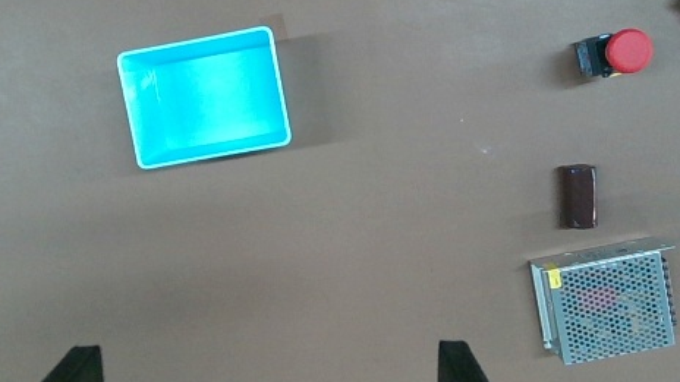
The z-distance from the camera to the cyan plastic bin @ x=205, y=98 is 23 in.
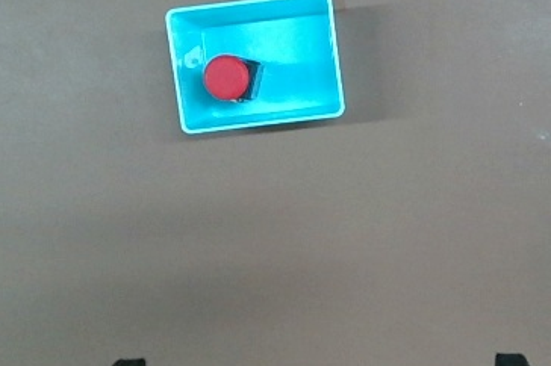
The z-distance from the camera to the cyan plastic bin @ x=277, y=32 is 22 in.
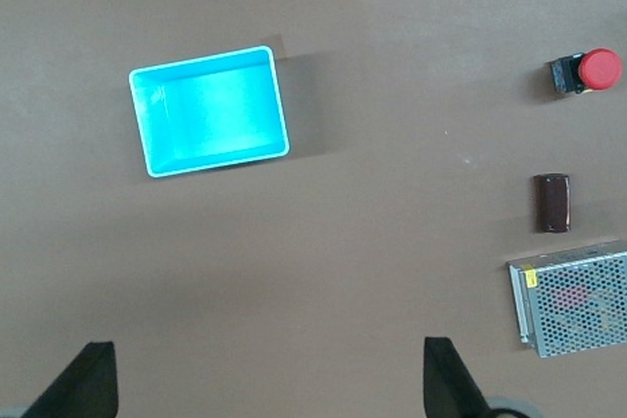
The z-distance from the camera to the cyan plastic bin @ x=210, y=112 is 23 in.
